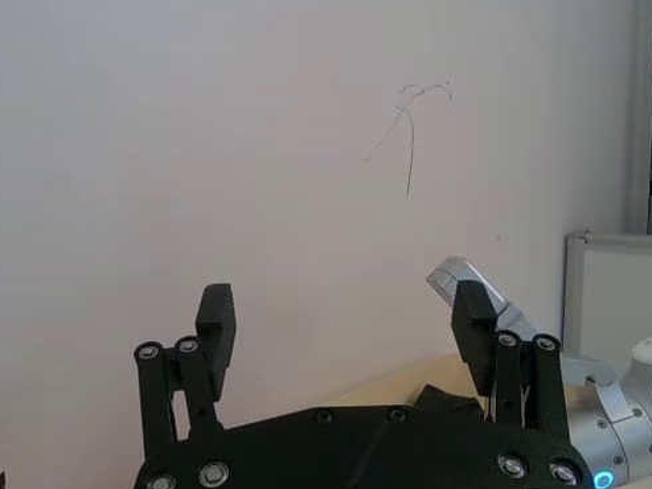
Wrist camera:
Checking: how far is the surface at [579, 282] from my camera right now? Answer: 36.7 inches
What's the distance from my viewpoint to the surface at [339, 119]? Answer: 23.2 inches
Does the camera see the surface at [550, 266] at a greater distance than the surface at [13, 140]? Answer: yes
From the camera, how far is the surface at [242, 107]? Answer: 20.1 inches
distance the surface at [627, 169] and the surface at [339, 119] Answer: 31.3 inches
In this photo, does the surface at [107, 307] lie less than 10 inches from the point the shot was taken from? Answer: no
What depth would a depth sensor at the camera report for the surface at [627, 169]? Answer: 42.6 inches
